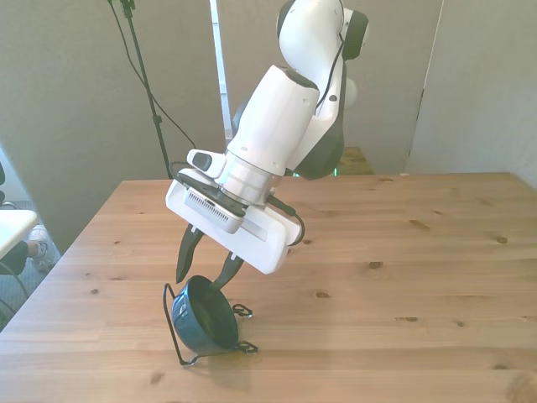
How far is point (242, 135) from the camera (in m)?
0.420
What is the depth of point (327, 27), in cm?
58.3
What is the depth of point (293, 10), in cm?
58.7
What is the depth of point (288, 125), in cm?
40.3
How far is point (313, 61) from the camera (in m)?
0.588
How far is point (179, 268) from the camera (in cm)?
49.6
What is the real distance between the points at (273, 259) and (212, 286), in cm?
10.9
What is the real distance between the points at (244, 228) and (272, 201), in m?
0.053
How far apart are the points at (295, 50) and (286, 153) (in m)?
0.273
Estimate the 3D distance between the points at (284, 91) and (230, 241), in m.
0.208
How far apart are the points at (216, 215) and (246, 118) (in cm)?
13.9
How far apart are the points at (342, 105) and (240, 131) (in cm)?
22.1
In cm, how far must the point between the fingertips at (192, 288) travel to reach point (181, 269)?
3.4
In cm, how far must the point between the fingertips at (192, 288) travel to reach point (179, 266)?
3.9
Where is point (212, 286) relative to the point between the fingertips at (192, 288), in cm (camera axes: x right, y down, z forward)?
3.5, -0.9, -2.6
